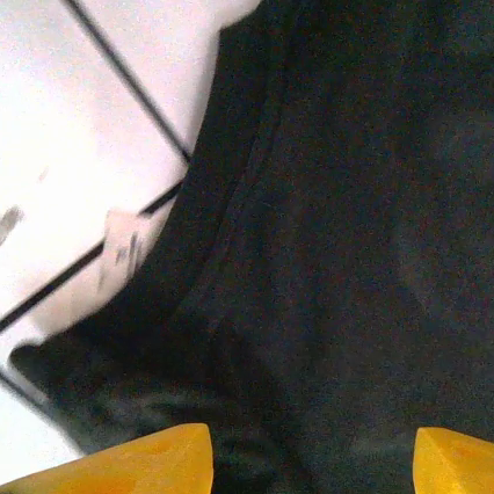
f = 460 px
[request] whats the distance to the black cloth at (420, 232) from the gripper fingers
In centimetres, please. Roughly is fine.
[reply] 16
